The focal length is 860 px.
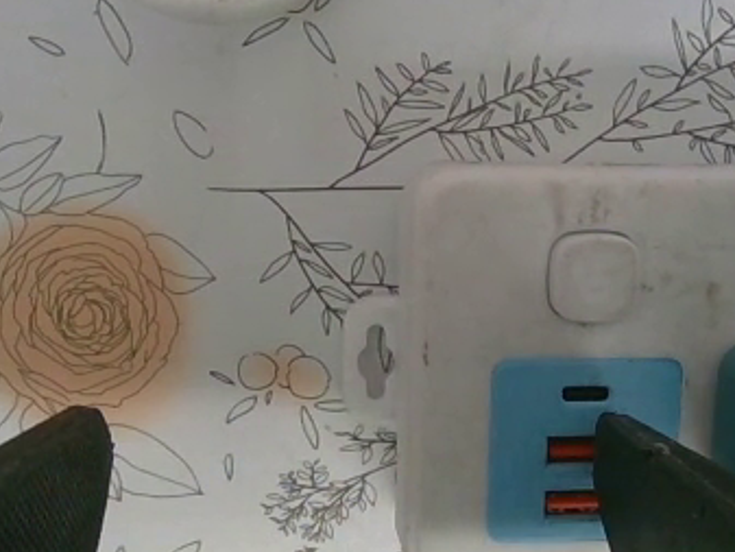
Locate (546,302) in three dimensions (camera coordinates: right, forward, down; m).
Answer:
(0.030, 0.147, 0.005)

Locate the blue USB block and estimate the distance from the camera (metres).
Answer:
(587, 446), 0.150 metres

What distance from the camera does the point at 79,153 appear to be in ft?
0.56

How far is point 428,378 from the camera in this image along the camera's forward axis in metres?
0.15

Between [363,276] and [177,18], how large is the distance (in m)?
0.06

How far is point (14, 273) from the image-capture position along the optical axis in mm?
173

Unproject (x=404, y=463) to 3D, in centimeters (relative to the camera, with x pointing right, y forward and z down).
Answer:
(0.7, 15.3, 3.4)

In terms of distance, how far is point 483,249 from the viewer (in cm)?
14.5

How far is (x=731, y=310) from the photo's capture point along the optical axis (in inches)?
5.83

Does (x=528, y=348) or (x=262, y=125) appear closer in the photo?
(x=528, y=348)

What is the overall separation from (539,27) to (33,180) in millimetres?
105

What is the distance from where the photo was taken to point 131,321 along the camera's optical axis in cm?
17.5

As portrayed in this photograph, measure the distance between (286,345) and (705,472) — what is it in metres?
0.09

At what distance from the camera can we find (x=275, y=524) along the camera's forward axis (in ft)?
0.60

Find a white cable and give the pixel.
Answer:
[212, 1]

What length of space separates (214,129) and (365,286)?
44 mm

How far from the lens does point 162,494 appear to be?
18.0cm

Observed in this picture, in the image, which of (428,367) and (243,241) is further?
(243,241)
